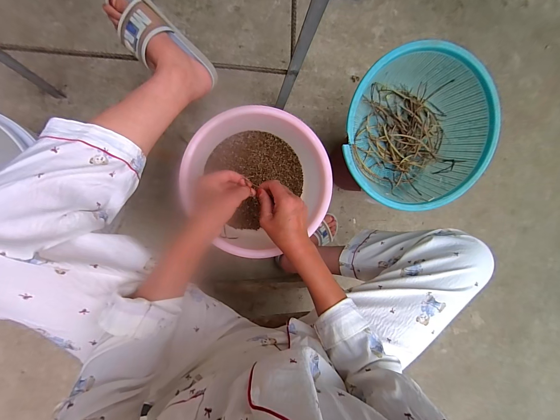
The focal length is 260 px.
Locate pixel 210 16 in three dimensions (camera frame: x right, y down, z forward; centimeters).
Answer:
(-21.0, -58.2, 79.1)

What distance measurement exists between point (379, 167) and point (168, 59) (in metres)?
0.51

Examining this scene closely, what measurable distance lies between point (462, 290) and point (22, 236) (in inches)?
25.32

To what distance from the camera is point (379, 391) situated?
0.32 metres

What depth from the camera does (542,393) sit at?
3.034ft

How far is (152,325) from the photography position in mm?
329

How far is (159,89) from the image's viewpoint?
0.47 meters

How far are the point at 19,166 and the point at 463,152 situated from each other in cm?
79.2

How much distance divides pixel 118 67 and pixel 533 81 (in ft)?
4.52

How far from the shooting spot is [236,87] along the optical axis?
811 millimetres

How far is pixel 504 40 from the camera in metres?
0.95

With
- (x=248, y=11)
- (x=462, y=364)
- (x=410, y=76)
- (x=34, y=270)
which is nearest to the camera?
(x=34, y=270)

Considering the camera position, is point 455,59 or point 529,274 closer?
point 455,59

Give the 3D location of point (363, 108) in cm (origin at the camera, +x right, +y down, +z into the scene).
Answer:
(19.7, -24.0, 61.9)

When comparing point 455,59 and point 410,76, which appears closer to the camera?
point 455,59

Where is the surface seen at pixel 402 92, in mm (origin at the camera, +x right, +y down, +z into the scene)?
(290, -278, 621)

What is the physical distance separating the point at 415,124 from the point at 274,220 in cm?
45.1

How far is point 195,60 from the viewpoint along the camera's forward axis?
546 mm

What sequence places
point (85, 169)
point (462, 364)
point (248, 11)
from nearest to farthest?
point (85, 169) < point (248, 11) < point (462, 364)

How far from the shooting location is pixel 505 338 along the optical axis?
0.96m

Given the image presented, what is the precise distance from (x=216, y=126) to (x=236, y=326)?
364mm

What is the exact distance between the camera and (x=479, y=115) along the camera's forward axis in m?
0.57

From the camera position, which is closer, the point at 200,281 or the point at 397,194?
the point at 397,194
